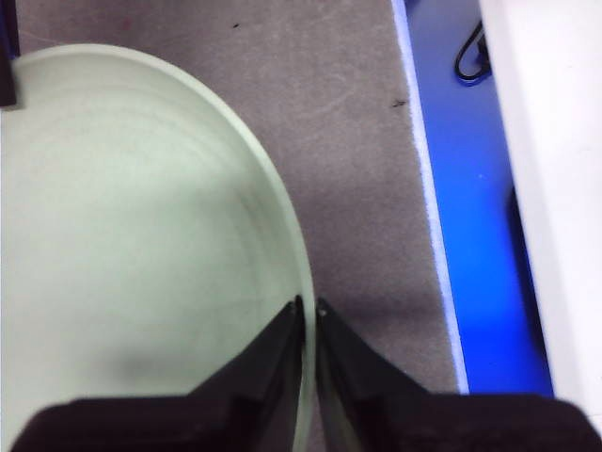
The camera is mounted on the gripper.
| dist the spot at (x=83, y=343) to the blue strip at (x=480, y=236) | 0.922 m |
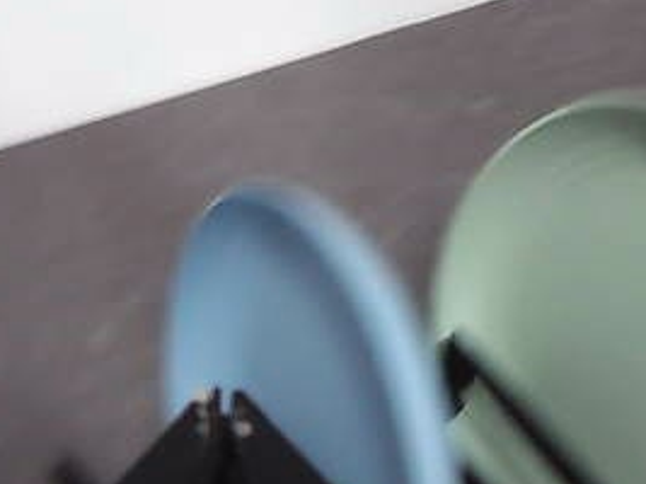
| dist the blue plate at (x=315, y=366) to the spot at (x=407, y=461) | 0.086 m |
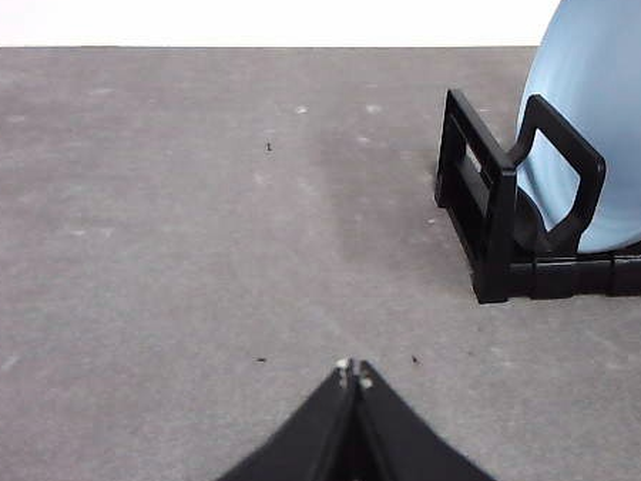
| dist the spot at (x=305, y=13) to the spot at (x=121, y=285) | 0.477 m |
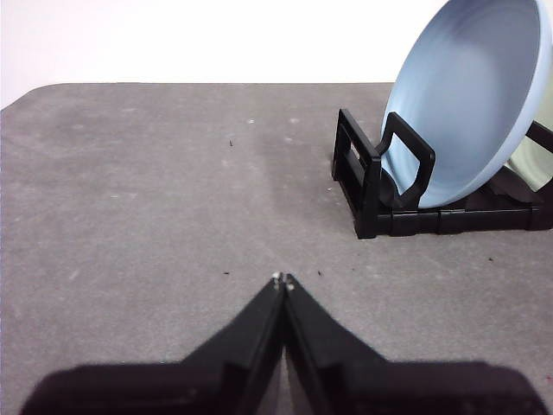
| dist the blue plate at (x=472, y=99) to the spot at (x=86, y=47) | 0.638 m |
